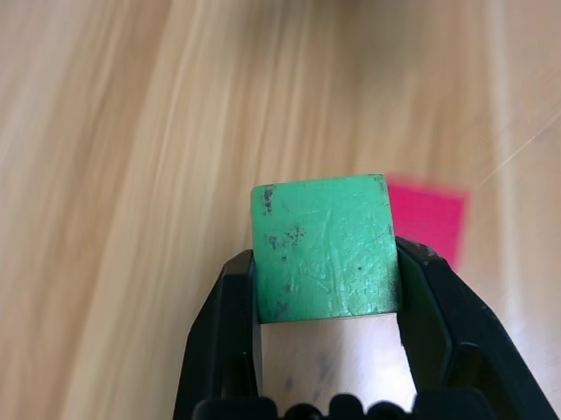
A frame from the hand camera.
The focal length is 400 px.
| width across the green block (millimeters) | 39 |
